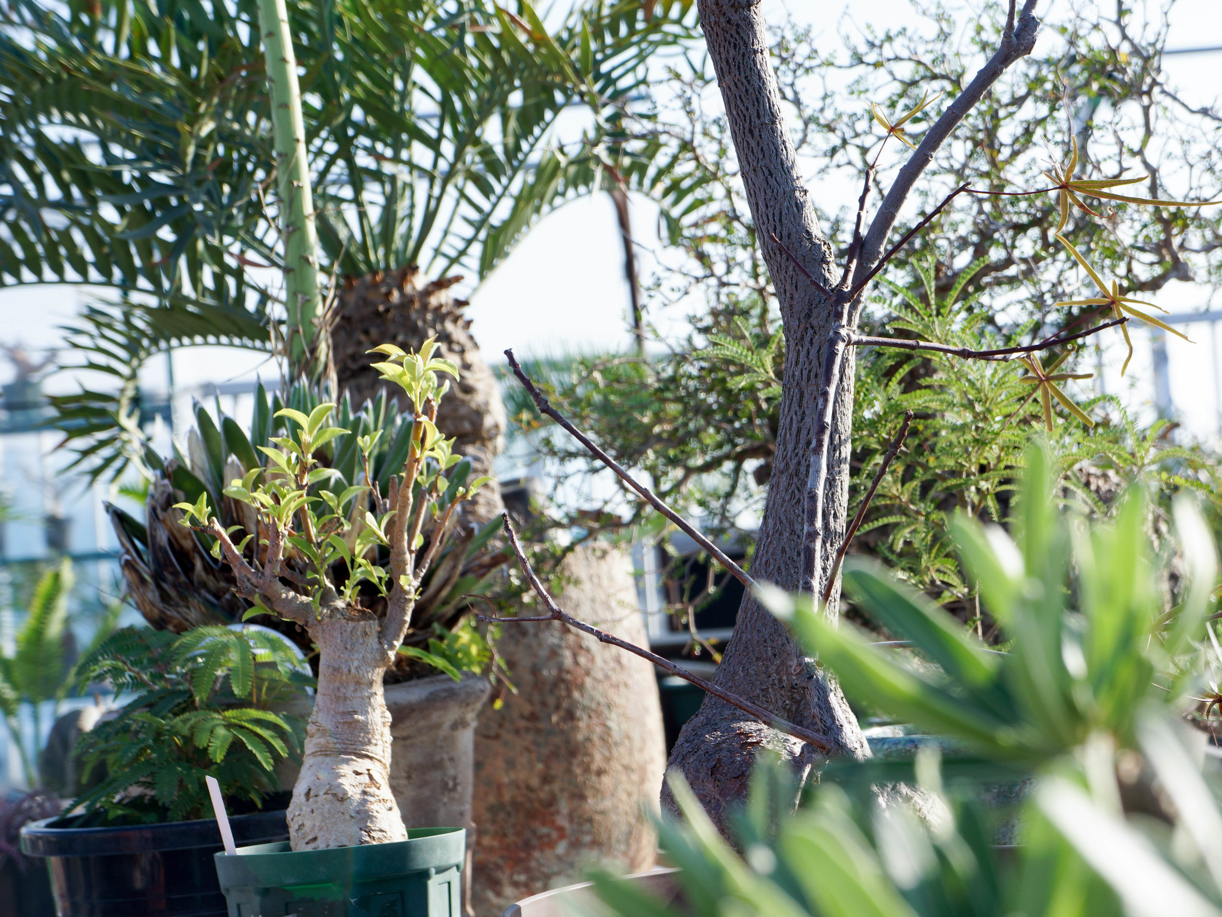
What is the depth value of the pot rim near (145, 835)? 98.2 cm.
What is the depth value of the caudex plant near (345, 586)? 93.2 cm.
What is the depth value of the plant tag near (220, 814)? 85.3 cm.
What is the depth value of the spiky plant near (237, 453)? 115.5 cm.
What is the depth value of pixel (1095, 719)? 47.7 cm.
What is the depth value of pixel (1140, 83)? 118.2 cm.
